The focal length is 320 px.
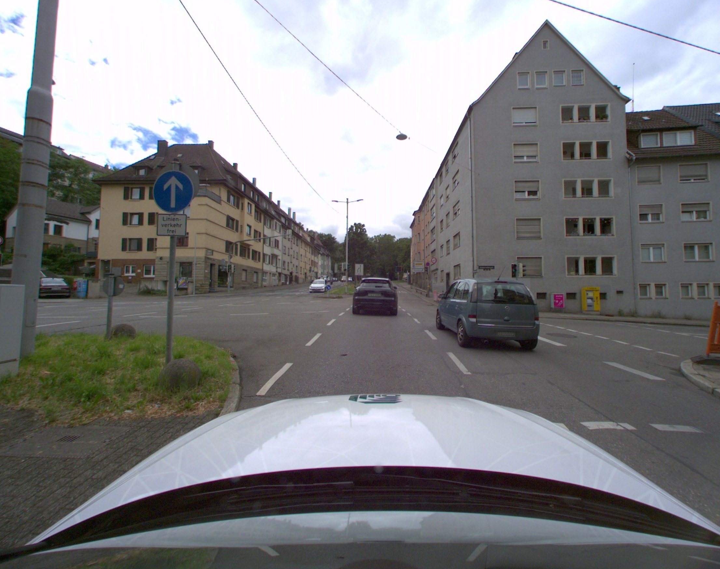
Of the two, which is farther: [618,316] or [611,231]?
[611,231]

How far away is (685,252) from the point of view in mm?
20406

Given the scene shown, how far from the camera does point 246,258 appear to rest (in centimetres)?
4346

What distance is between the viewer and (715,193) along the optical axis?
20.2 meters

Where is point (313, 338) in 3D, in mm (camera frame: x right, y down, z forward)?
(-1130, 1303, 7833)

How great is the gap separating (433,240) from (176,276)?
93.4 ft

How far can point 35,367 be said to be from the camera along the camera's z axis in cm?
473

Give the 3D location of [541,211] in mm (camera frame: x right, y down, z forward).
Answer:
(12674, -5074, 21482)

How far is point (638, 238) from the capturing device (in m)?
20.9

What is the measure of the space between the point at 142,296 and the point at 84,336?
27.2 m

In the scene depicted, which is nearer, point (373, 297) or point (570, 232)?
point (373, 297)

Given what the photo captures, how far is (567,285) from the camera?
21165 millimetres

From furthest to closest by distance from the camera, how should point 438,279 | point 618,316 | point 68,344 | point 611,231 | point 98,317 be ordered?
point 438,279, point 611,231, point 618,316, point 98,317, point 68,344

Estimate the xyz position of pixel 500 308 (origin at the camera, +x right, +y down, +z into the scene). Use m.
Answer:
(2.72, 0.45, 6.06)

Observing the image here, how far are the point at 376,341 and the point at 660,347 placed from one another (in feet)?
23.5

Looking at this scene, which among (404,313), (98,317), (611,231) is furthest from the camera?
(611,231)

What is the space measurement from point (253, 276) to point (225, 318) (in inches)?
1443

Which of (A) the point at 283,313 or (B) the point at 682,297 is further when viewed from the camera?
(B) the point at 682,297

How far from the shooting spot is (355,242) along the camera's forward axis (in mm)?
46927

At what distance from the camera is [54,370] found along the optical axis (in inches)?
185

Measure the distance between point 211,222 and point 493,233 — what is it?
94.1 ft

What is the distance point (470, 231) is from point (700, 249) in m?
15.1

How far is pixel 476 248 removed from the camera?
21.9 m
